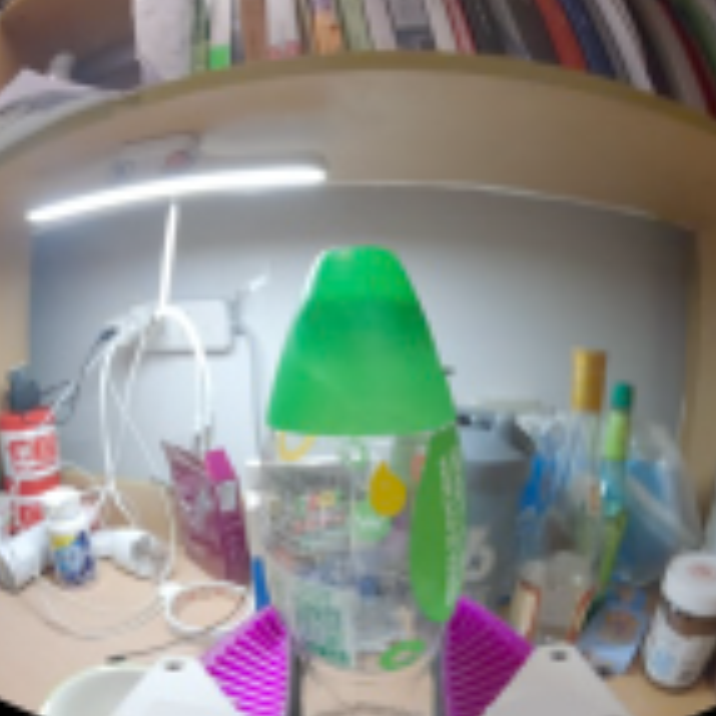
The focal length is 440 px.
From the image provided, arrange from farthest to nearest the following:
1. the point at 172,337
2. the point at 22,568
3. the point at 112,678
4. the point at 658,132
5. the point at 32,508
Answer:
1. the point at 172,337
2. the point at 32,508
3. the point at 22,568
4. the point at 658,132
5. the point at 112,678

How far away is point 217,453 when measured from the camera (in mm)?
417

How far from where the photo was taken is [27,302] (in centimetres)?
54.2

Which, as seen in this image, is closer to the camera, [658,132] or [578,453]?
[658,132]

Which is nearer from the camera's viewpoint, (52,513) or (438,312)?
(52,513)

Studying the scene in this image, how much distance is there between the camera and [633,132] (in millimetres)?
248

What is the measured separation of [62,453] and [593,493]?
808 millimetres

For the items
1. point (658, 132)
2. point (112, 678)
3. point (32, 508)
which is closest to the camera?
point (112, 678)

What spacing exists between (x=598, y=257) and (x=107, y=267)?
0.780 meters

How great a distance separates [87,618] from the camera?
324mm

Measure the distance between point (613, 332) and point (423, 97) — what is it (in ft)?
1.582

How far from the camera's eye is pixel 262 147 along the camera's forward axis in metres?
0.351

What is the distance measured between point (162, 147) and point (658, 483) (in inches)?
21.41

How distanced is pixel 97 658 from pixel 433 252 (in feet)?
2.071

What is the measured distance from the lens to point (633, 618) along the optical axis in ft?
1.050

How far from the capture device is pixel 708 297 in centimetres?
42.4

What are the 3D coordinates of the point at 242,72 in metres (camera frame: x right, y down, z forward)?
(-0.075, -0.191, 0.234)

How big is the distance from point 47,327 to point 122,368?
8.50 inches

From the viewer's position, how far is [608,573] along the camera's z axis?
338mm

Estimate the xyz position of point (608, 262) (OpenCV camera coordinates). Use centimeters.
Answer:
(37.4, -15.6, 57.5)

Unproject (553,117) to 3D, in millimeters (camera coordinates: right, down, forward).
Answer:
(140, -184, 264)

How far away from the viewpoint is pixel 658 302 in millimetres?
569
